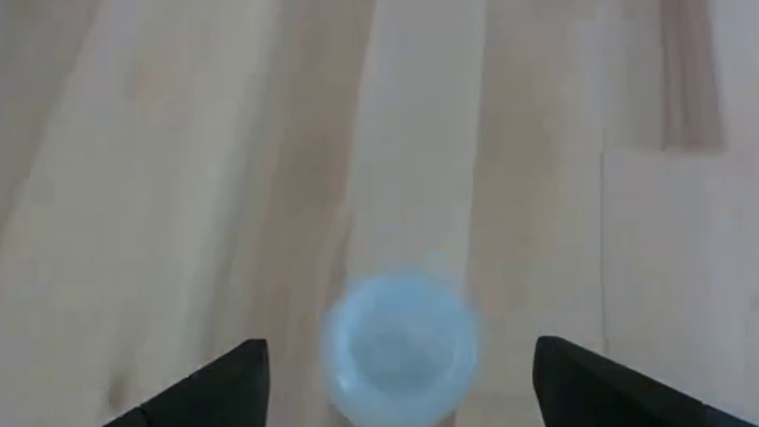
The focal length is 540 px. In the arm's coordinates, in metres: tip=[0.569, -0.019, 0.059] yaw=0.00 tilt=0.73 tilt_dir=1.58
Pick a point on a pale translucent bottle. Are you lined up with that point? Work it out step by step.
Pale translucent bottle: at (396, 353)
Spot straight below the gripper: (388, 402)
Error right in the picture ≈ 0.002 m
Error up in the picture ≈ 0.014 m
Picture right, in the arm's axes = (cos(yaw), sin(yaw)) = (cos(0.00), sin(0.00)) = (1.000, 0.000)
Picture up, in the arm's axes = (-sin(yaw), cos(yaw)) = (0.000, 1.000)
Move = error right × picture right + error up × picture up = 0.002 × (1.000, 0.000) + 0.014 × (0.000, 1.000) = (0.002, 0.014) m
New position = tip + move = (0.569, -0.019) + (0.002, 0.014) = (0.571, -0.005) m
Distance to move = √(0.002² + 0.014²) = 0.014 m
Lined up (within 0.02 m)? 0.014 < 0.02, so yes
